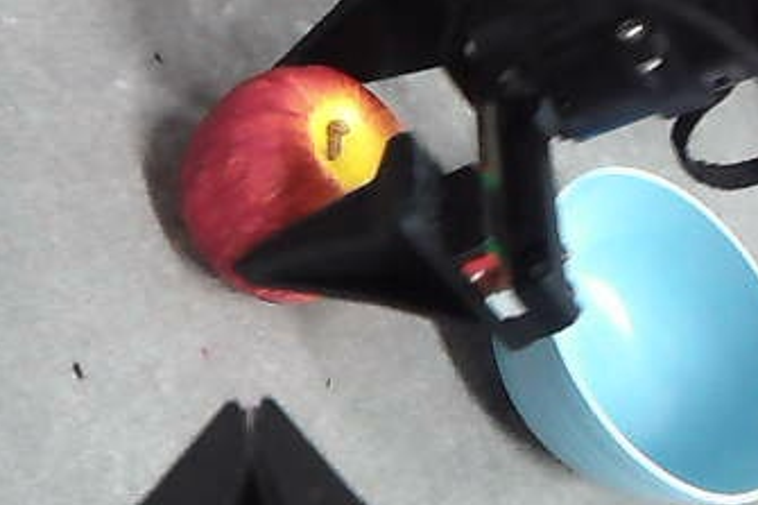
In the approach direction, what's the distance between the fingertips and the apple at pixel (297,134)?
~18.8 centimetres
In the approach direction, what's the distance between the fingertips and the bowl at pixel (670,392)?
~24.5 centimetres
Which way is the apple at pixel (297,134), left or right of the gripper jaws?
right
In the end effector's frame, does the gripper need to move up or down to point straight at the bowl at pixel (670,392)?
down
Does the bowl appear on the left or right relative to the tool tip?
right
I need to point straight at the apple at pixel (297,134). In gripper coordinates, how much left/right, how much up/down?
1.3 centimetres right, 2.4 centimetres down
